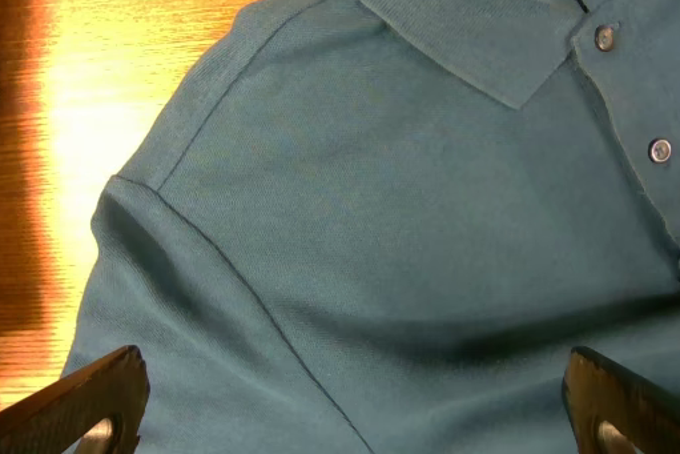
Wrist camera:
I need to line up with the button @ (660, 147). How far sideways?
right by 132 mm
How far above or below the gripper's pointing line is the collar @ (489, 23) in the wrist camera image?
up by 65 mm
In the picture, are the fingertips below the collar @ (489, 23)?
yes
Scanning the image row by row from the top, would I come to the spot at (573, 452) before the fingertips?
no
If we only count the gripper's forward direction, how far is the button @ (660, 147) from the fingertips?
approx. 110 mm
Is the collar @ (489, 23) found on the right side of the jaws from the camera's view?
yes
